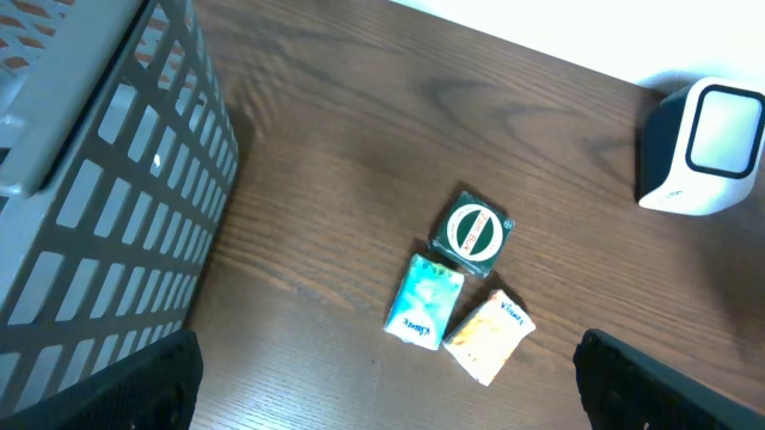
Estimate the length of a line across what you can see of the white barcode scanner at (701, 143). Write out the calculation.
Physical size ≈ 14.2 cm
Opposite edges: (694, 214), (708, 78)
Size in the image = √((708 - 694)² + (214 - 78)²) = 137 px
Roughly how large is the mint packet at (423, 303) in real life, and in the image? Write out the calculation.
Physical size ≈ 7.6 cm
Opposite edges: (409, 341), (440, 264)
Size in the image = √((440 - 409)² + (341 - 264)²) = 83 px
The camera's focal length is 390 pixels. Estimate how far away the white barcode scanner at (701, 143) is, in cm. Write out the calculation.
Distance from the camera = focal length · physical size / size in the image = 390 · 14.2 / 137 = 40.4 cm
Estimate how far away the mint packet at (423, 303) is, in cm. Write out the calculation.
Distance from the camera = focal length · physical size / size in the image = 390 · 7.6 / 83 = 35.7 cm
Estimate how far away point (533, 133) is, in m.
0.440
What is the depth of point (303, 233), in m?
0.386
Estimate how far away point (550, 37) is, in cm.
44.3
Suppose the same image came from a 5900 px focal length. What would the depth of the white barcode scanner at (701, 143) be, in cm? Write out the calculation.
Distance from the camera = focal length · physical size / size in the image = 5900 · 14.2 / 137 = 611.5 cm
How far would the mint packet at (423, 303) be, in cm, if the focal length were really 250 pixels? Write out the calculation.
Distance from the camera = focal length · physical size / size in the image = 250 · 7.6 / 83 = 22.9 cm
